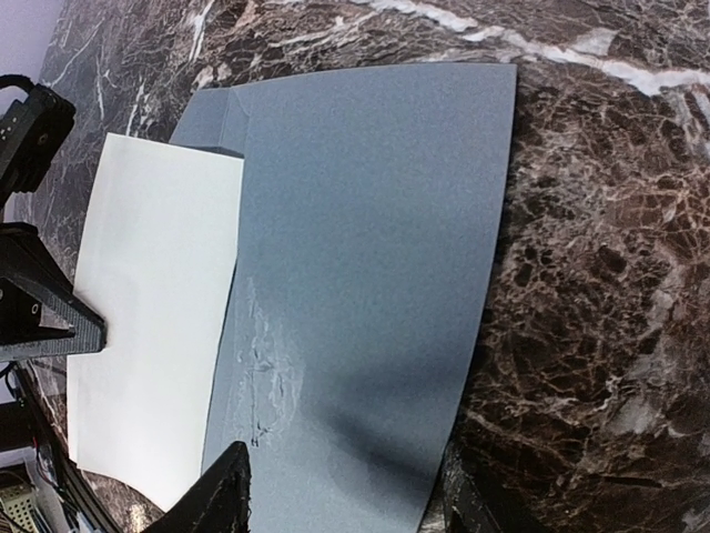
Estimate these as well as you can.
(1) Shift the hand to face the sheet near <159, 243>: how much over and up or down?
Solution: left by 80 millimeters and up by 32 millimeters
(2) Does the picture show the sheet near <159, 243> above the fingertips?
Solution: yes
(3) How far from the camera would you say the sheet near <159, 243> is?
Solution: 150 millimeters
